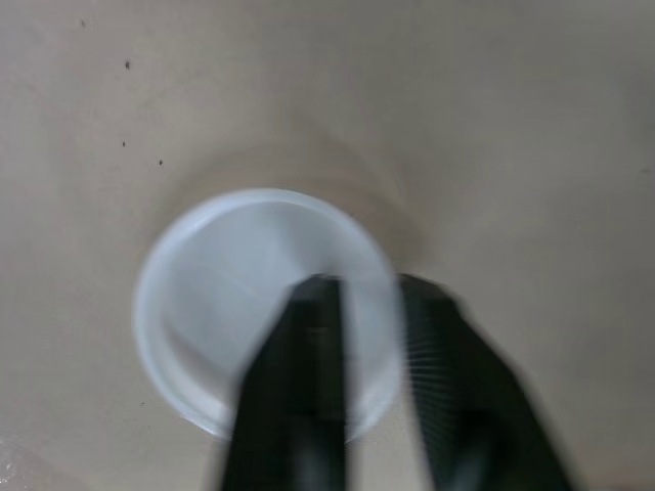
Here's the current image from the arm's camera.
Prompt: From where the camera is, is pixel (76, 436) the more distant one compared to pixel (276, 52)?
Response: Yes

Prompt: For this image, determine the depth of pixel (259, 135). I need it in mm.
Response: 94 mm

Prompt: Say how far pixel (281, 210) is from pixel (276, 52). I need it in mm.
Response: 36 mm

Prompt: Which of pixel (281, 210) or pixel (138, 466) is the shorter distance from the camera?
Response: Pixel (281, 210)

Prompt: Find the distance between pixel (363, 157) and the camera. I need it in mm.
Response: 96 mm

